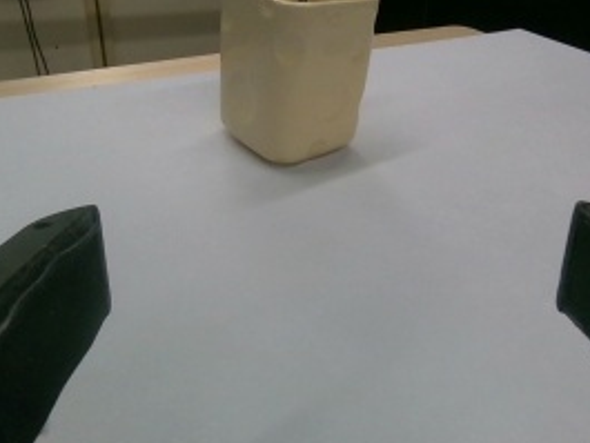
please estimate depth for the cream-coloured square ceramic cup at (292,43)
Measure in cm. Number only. 28
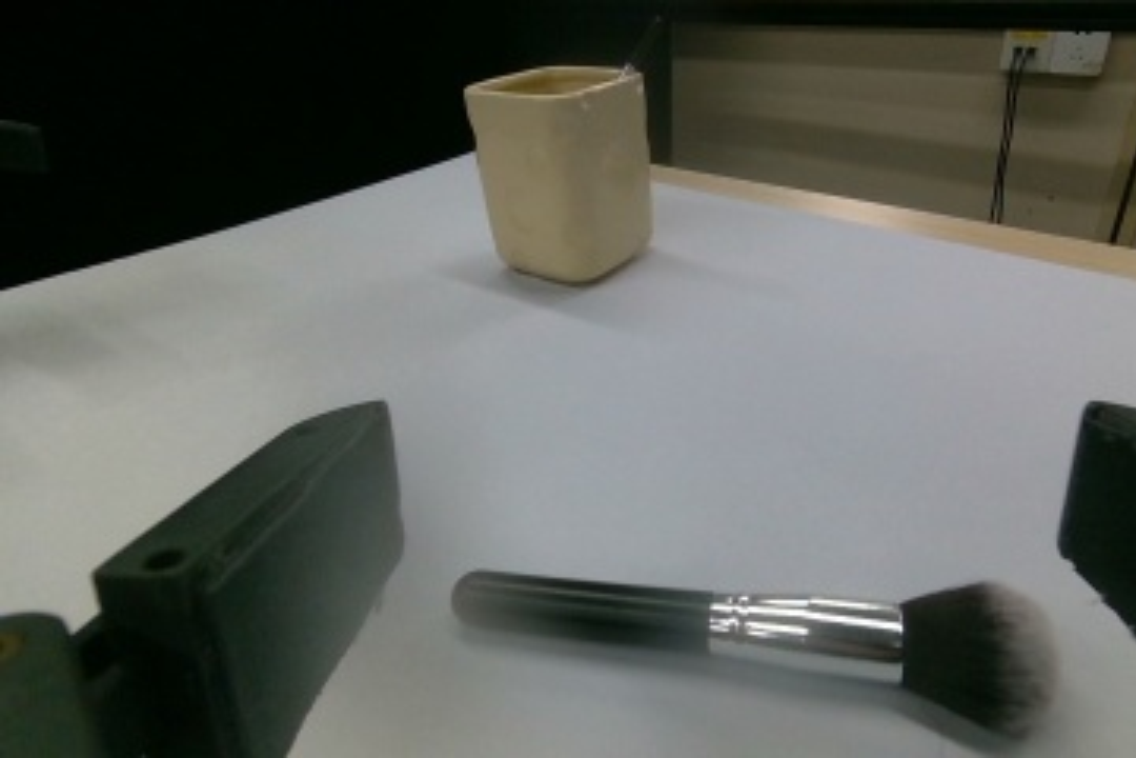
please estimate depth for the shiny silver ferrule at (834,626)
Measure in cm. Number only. 18
